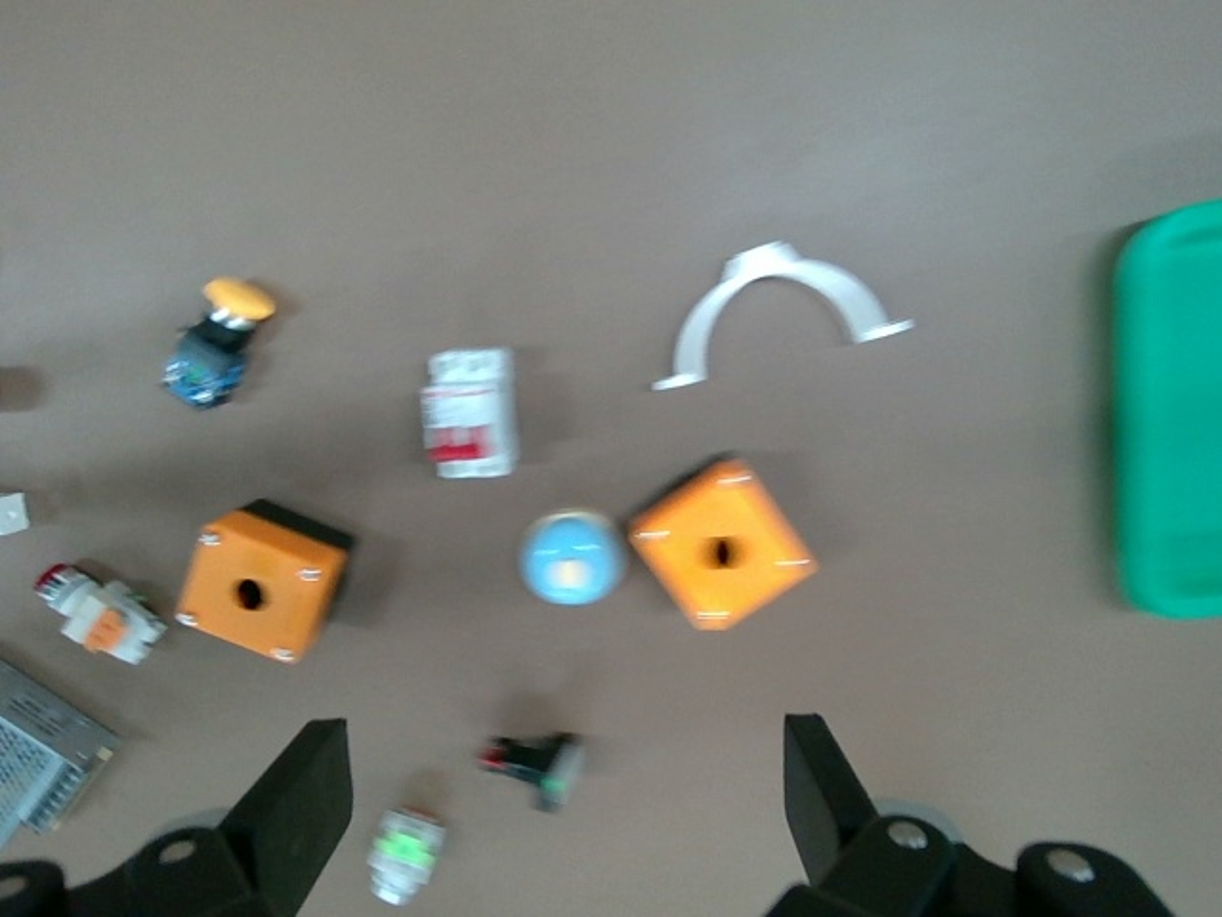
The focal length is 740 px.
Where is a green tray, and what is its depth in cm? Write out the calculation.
Pixel: (1169, 276)
Endpoints: (1168, 214), (1168, 616)
Size in the image = 616 - 214 = 402 px
True size ≈ 25.4 cm
Depth = focal length × true size / size in the image = 740 × 25.4 / 402 = 46.8 cm
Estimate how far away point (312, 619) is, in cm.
46.4
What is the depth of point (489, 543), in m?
0.52
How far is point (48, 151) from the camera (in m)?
0.47
